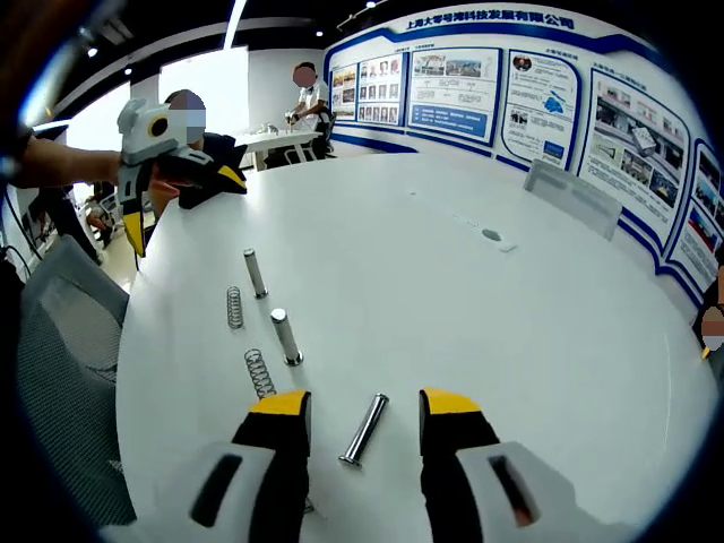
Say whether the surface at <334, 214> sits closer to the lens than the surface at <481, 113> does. Yep
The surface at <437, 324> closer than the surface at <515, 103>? Yep
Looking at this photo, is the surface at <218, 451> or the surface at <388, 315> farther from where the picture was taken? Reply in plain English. The more distant is the surface at <388, 315>.
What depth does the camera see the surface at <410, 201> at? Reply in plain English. Looks like 48.1 cm.
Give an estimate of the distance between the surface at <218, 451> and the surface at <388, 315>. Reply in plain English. Estimated: 19.9 cm.
